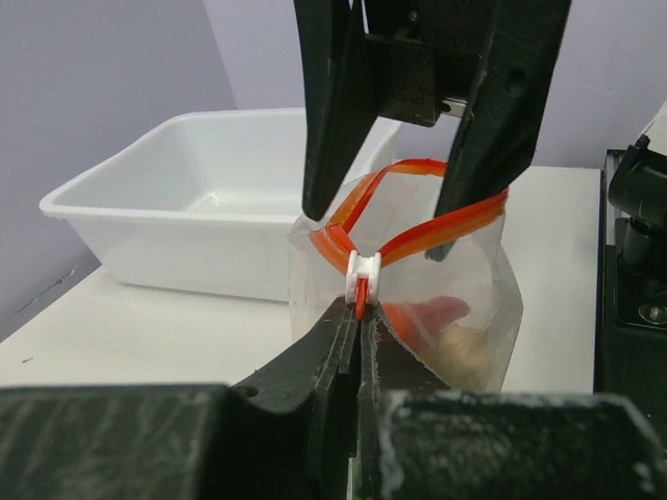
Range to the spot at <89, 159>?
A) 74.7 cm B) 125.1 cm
A

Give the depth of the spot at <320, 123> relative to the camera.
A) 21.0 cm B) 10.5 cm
A

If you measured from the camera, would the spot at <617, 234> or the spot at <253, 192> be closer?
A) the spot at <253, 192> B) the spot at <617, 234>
B

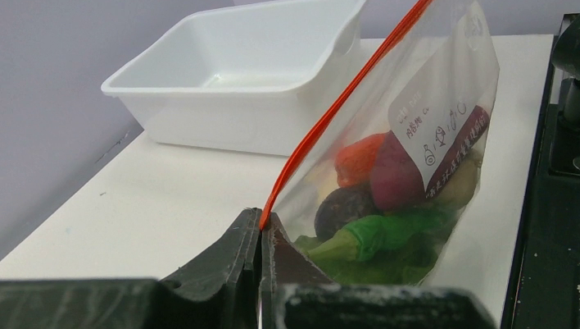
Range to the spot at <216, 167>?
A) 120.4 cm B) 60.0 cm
B

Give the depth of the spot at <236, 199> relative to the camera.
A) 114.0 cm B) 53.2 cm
B

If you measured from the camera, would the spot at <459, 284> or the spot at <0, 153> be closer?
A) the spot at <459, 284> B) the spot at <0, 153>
A

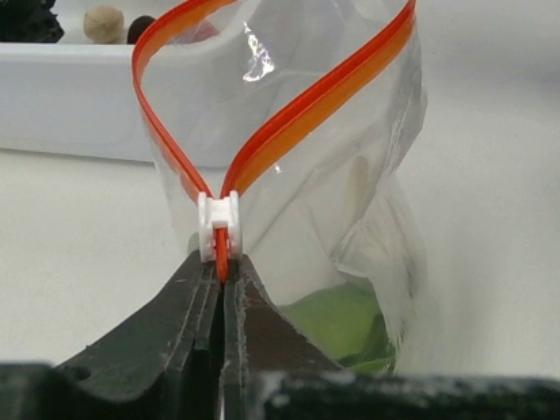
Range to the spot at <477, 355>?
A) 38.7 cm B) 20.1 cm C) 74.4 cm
A

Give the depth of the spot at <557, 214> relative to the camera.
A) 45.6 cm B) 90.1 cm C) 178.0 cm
A

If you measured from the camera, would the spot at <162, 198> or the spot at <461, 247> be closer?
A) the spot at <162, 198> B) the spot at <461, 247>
B

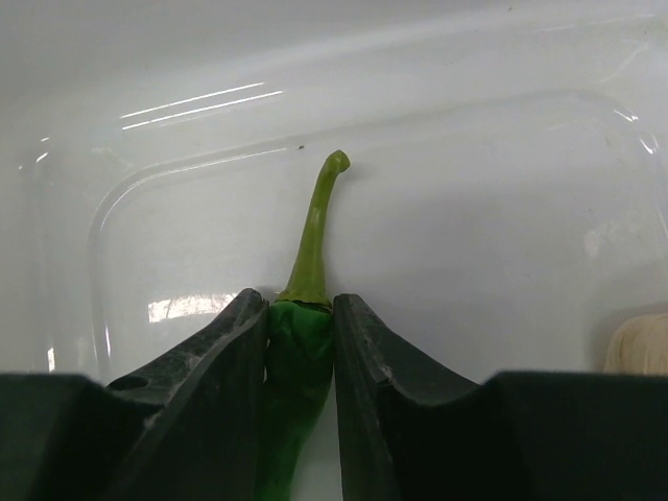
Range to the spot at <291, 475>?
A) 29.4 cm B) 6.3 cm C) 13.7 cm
C

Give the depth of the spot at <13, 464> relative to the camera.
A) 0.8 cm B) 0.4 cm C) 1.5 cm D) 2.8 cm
D

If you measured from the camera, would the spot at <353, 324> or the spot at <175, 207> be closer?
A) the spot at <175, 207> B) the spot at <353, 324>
B

